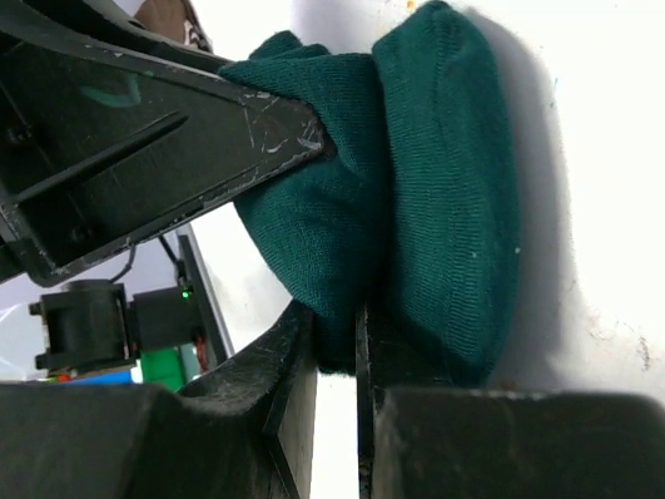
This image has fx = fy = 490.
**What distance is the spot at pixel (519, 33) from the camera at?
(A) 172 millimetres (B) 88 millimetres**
B

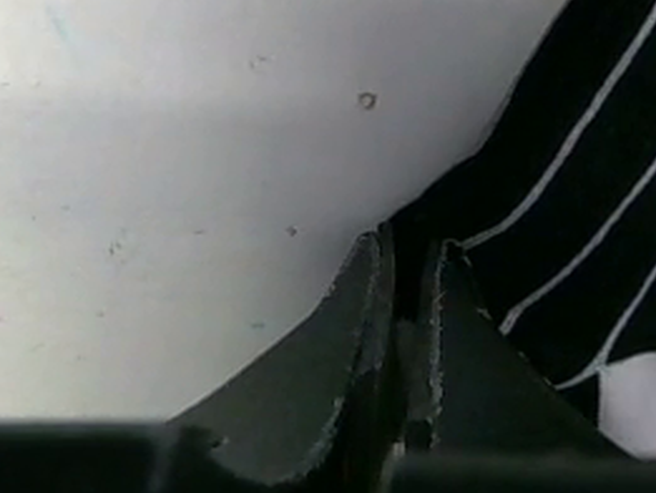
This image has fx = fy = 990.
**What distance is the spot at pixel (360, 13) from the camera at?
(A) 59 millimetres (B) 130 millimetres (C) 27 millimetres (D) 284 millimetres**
B

